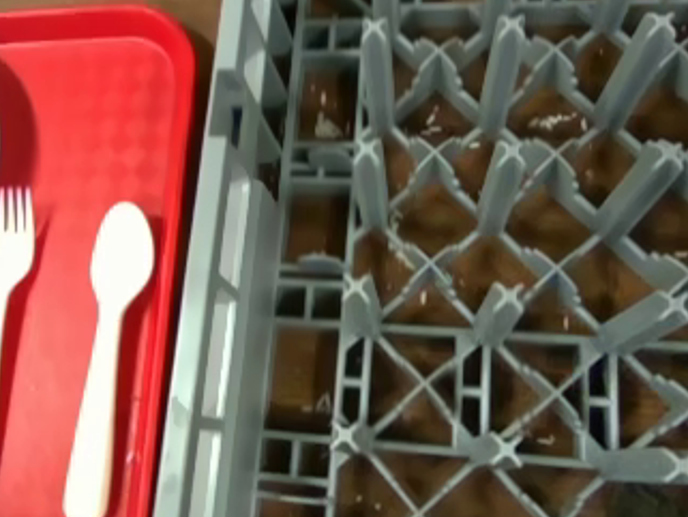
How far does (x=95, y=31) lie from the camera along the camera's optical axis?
1.290 ft

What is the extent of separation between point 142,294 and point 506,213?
0.589 ft

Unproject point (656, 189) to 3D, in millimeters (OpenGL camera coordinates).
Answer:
(124, 27, -291)

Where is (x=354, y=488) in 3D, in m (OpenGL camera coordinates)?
(0.004, -0.101, -0.308)

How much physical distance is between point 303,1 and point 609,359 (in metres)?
0.23

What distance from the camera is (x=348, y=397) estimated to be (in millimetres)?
317

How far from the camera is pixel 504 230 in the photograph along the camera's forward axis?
0.33 metres

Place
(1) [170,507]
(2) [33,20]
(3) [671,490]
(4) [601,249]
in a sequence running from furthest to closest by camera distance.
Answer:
1. (2) [33,20]
2. (4) [601,249]
3. (3) [671,490]
4. (1) [170,507]

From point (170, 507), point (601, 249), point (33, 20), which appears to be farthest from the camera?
point (33, 20)

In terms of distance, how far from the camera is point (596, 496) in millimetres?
299

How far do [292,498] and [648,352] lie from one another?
0.546 ft

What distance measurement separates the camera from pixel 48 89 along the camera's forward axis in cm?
39.0

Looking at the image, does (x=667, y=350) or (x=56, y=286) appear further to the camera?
(x=56, y=286)

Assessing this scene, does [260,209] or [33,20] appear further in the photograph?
[33,20]

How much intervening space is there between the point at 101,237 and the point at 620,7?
10.83 inches

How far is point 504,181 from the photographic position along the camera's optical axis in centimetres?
27.5

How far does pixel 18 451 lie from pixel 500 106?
286mm

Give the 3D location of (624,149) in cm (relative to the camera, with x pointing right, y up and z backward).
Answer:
(13.1, 5.1, -34.0)

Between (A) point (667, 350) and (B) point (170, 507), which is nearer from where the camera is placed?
(B) point (170, 507)

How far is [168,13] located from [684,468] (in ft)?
1.07

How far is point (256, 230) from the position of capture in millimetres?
294

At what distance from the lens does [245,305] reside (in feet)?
0.93

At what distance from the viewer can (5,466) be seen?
13.04 inches
